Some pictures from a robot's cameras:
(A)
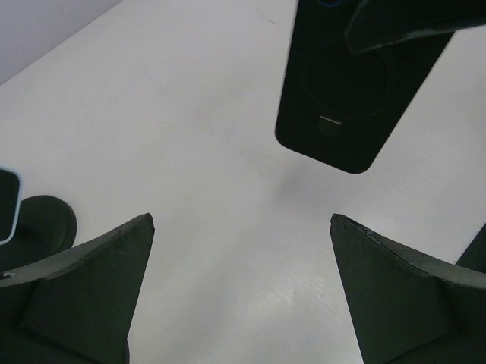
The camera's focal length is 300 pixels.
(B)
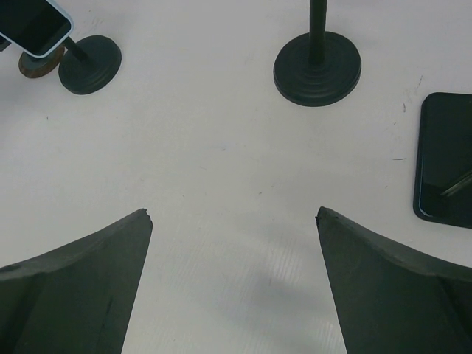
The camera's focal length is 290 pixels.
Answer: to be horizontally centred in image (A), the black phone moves right.
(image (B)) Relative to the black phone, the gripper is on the left.
